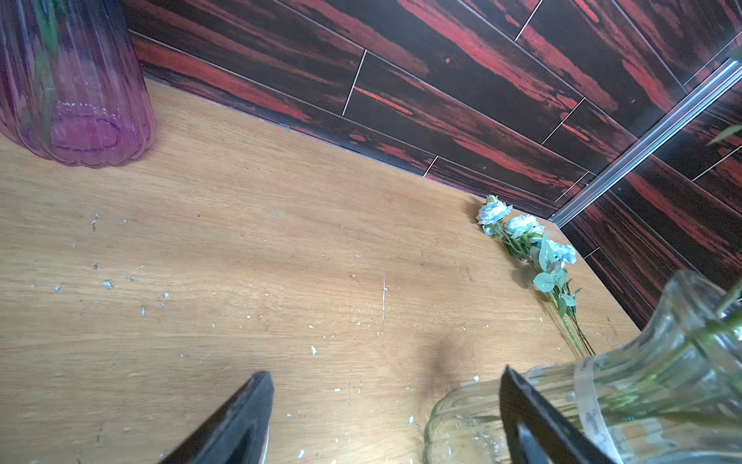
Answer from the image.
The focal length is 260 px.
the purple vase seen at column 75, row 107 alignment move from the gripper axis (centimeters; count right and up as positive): (-26, 8)
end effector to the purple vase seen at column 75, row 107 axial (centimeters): 18
